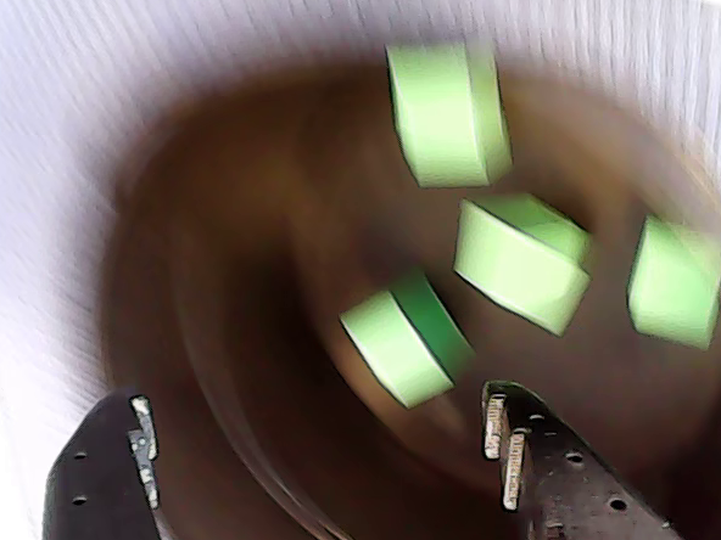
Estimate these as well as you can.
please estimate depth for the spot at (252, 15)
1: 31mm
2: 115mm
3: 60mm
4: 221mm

4

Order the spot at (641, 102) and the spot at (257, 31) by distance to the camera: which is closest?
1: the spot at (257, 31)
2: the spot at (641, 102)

2

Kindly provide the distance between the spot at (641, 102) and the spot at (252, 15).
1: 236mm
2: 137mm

2

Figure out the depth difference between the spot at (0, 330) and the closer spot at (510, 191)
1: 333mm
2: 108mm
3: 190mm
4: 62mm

2

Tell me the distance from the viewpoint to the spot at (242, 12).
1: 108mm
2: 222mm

2

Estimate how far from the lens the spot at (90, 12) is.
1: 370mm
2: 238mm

2

